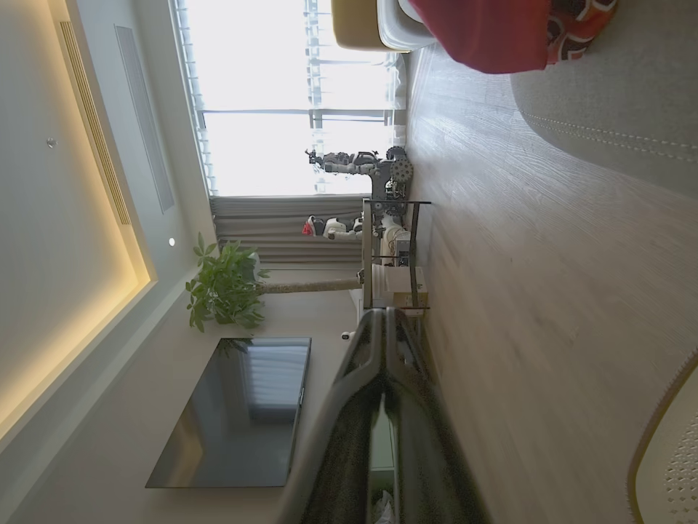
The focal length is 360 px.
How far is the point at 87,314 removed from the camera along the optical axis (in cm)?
314.8

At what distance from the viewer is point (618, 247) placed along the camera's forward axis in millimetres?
657

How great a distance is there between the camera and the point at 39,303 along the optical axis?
271.9 centimetres

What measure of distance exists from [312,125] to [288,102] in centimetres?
33.2

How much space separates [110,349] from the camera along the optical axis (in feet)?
10.273

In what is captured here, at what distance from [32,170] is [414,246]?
9.143 feet

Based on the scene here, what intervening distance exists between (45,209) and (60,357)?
3.651 feet

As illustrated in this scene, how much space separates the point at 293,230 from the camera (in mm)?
4284

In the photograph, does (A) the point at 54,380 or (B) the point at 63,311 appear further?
(B) the point at 63,311

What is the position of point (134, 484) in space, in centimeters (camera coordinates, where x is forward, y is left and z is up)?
(230.7, 131.8, -136.8)

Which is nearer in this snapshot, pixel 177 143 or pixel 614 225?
pixel 614 225

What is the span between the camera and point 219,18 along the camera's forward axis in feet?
11.836

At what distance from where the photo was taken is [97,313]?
325.7 cm

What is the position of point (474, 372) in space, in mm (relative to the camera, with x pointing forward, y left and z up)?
(1610, -572, -508)

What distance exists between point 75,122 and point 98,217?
792 mm

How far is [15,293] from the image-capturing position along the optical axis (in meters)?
2.549

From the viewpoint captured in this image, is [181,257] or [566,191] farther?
[181,257]

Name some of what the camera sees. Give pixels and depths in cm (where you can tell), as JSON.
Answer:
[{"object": "dark screen", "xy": [238, 412], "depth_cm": 250.3}, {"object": "clothing", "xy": [499, 32], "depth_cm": 24.3}, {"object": "plant", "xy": [227, 288], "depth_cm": 379.3}, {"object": "metal rack", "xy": [367, 249]}]
